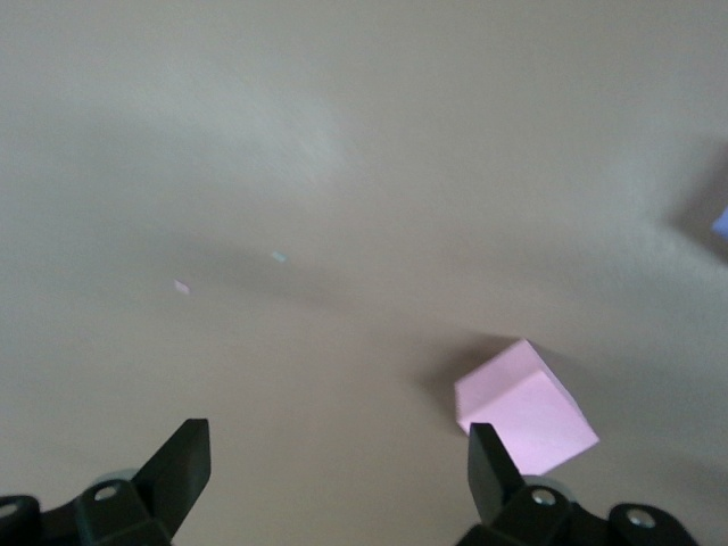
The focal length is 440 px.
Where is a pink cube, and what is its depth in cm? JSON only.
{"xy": [522, 404], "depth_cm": 27.9}
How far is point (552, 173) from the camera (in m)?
0.31
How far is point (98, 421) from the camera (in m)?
0.40
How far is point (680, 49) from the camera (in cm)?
28.1
